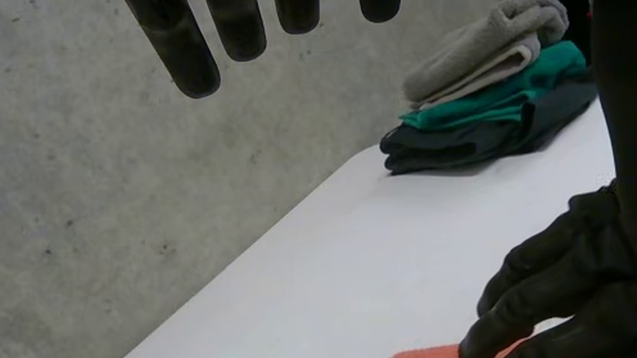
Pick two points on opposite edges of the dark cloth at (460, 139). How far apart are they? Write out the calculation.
Actual size ≈ 27.2 cm
Edges: (387, 159), (586, 107)
Size in pixels = sqrt((586 - 387)^2 + (159 - 107)^2) = 206 px
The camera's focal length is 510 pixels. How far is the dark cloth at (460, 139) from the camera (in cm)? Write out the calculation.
Distance from the camera = focal length * actual size / size in pixels = 510 * 27.2 / 206 = 67.3 cm
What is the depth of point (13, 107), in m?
0.554
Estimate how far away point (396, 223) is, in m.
0.582
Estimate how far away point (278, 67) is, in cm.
86.7
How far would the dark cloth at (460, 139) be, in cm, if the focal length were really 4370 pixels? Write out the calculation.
Distance from the camera = focal length * actual size / size in pixels = 4370 * 27.2 / 206 = 577.0 cm
